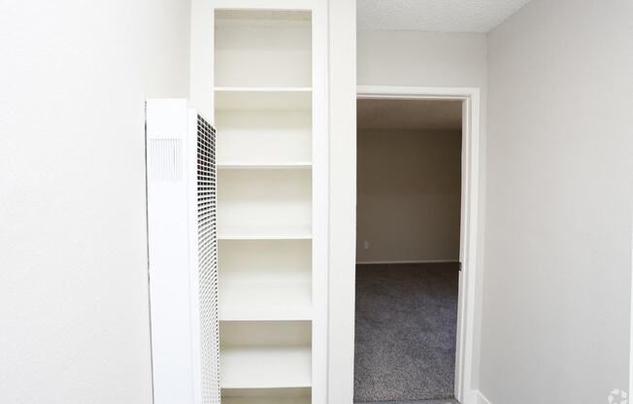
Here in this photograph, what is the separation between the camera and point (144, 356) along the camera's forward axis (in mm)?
1039

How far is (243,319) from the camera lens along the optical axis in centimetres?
167

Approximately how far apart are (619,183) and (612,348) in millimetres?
682

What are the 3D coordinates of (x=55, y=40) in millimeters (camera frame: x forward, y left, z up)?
(654, 493, 306)

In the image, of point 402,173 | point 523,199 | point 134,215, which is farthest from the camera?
point 402,173

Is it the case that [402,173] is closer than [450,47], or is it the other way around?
[450,47]

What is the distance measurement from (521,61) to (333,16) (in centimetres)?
112

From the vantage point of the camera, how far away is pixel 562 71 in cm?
167

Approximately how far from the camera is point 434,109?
4.68m

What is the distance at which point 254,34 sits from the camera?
191 centimetres

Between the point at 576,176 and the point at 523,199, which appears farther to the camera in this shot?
the point at 523,199

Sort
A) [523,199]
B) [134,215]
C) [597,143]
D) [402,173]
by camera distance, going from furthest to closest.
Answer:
[402,173], [523,199], [597,143], [134,215]

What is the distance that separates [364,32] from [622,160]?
1572 mm

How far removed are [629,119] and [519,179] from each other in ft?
2.13

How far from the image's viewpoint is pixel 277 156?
6.36ft

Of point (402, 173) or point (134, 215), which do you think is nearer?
point (134, 215)

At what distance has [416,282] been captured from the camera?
5555 mm

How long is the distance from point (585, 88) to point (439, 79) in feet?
2.93

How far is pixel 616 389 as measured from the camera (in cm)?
141

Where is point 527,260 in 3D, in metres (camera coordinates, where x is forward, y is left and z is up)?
(1.92, -1.17, -0.33)

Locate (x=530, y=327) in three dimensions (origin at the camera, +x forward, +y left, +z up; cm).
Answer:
(188, -117, -68)

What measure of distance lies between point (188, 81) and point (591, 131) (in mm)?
1814

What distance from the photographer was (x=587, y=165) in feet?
5.06
